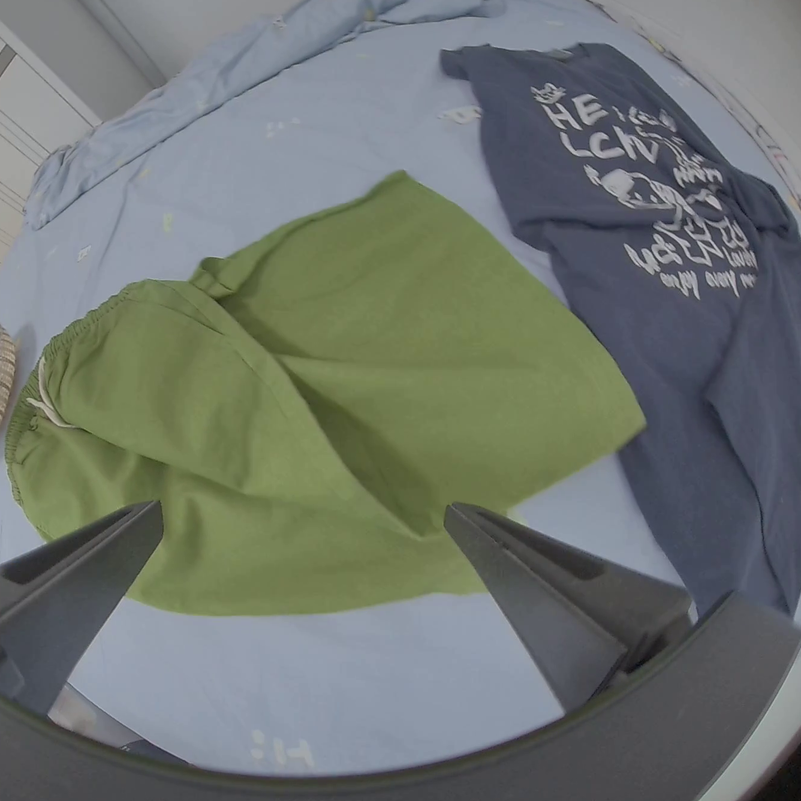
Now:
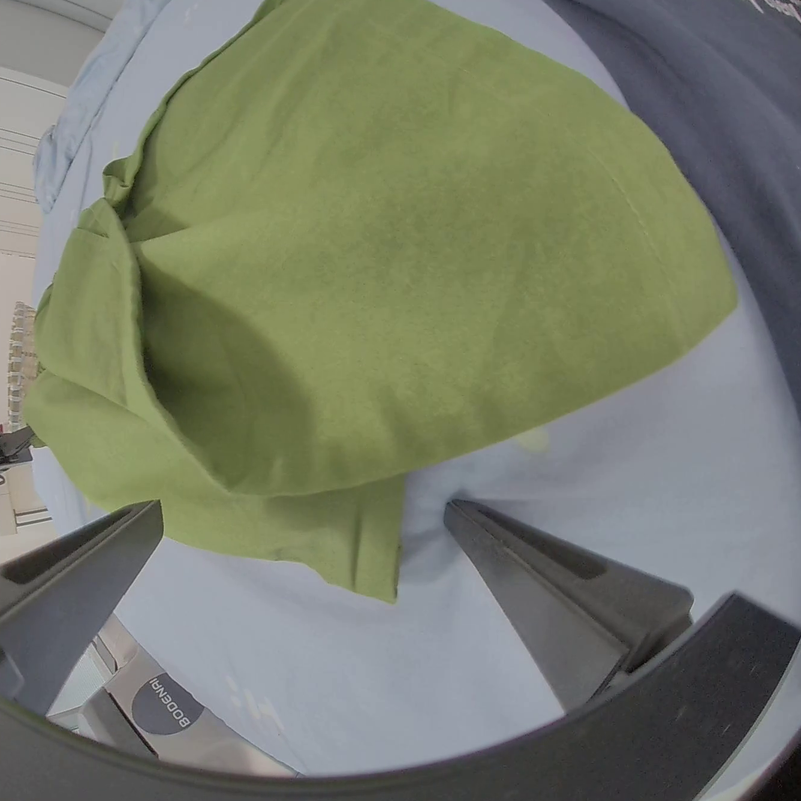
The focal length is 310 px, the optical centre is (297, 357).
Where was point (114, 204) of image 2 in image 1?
[214, 299]
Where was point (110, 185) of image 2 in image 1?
[201, 277]
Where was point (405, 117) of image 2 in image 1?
[485, 345]
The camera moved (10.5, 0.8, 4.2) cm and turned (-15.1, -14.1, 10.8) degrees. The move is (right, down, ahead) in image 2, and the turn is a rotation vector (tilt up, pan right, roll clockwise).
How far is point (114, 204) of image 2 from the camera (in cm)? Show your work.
Same point in image 1: (214, 299)
Lens distortion: too large to triangulate
Estimated depth: about 18.2 cm
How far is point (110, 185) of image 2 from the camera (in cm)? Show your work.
Same point in image 1: (201, 277)
Lens distortion: too large to triangulate
Estimated depth: about 19.1 cm
